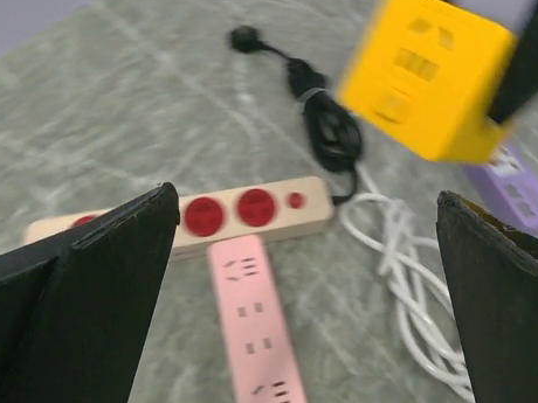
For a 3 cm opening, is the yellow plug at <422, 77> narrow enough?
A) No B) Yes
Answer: A
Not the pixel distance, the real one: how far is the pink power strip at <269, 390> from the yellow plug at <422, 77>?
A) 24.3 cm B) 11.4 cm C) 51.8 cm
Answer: A
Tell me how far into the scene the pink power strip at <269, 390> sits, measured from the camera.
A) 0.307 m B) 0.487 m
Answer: A
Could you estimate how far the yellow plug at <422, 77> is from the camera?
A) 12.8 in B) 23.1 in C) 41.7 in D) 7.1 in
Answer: D
